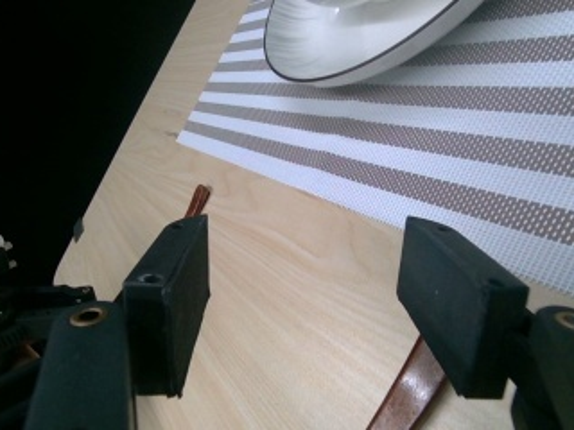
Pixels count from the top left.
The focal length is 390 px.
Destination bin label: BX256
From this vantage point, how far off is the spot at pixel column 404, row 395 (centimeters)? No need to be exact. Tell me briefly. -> Around 14 cm.
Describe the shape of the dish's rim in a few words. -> Round and curved
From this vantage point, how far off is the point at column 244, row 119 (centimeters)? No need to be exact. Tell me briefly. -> Maybe 32 cm.
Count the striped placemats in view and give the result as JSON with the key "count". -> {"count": 1}
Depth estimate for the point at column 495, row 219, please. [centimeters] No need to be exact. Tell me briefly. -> About 15 cm.
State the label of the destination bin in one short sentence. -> The destination bin label is BX256.
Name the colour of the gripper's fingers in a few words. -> Black
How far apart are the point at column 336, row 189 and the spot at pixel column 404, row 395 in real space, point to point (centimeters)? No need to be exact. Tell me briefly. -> They're about 11 cm apart.
